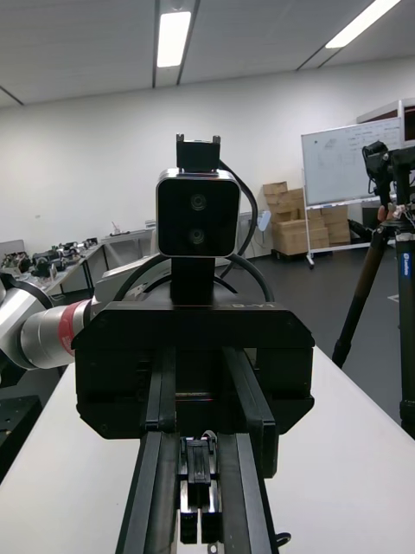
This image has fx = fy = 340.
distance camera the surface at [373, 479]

50.3cm

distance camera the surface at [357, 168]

448.9cm

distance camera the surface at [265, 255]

539.7cm

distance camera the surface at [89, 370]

15.8cm

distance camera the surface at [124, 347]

15.8cm

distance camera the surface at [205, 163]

17.3cm

